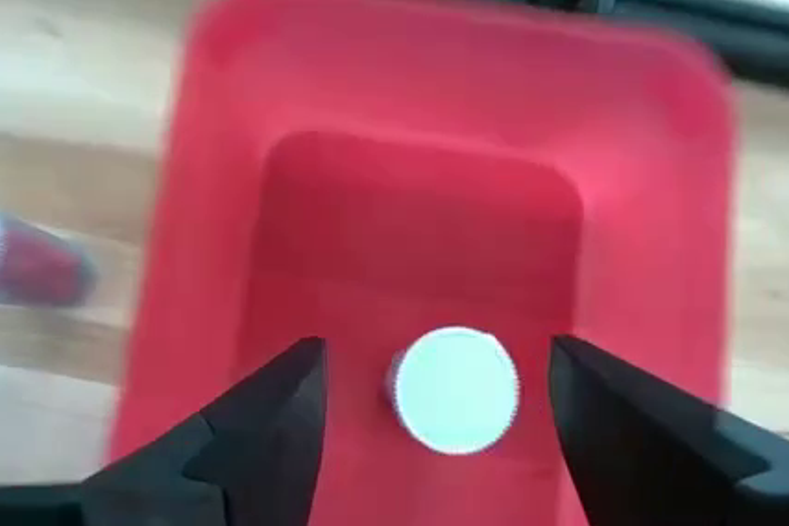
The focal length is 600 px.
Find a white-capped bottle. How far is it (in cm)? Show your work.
Location: (455, 390)
Edges: (453, 327), (453, 454)
Span in pixels = 454 - 327 = 127 px
Physical span ≈ 2.6 cm
Depth = focal length · physical span / span in pixels = 600 · 2.6 / 127 = 12.3 cm
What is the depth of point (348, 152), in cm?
20.4
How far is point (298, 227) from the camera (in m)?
0.199
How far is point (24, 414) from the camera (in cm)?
18.3
